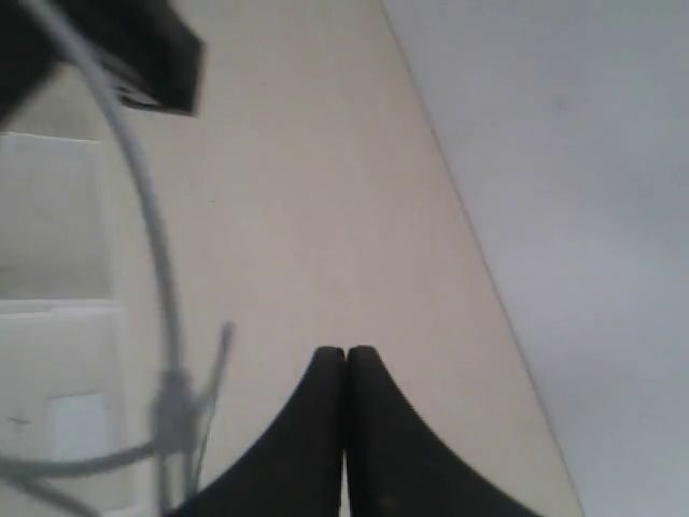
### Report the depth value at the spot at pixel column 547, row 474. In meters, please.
approximately 0.408 meters

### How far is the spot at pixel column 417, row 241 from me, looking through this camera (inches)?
approximately 17.2 inches

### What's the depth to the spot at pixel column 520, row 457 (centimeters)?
approximately 39.9 centimeters

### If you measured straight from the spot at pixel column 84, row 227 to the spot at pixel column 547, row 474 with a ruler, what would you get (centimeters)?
approximately 36.8 centimeters

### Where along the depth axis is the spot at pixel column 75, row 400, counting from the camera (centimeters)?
approximately 25.0 centimeters

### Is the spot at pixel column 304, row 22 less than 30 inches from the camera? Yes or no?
yes

